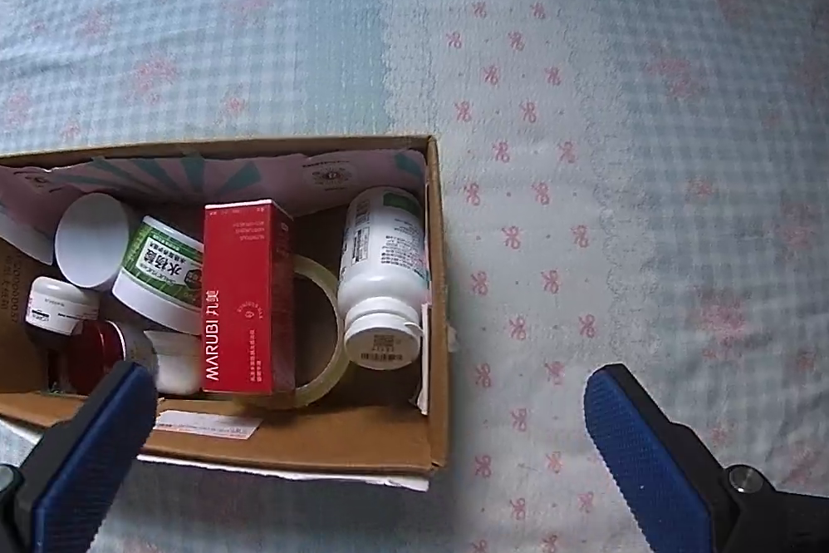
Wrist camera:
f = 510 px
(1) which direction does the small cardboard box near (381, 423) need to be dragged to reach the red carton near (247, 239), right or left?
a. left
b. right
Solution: a
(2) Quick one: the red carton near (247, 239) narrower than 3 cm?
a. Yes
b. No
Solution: b
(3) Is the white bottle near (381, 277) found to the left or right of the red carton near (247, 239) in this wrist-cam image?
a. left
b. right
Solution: b
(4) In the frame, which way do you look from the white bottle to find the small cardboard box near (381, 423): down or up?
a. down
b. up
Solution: a
